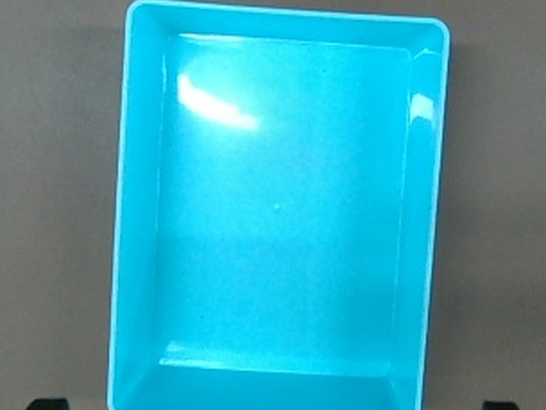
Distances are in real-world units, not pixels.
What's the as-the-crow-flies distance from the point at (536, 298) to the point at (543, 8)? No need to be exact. 26cm
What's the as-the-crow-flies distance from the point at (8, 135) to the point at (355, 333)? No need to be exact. 36cm
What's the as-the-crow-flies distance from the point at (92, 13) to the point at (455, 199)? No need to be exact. 36cm
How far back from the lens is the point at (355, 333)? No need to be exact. 63cm
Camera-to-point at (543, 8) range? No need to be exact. 60cm
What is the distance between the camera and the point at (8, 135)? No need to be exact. 63cm
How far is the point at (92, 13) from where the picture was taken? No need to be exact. 61cm
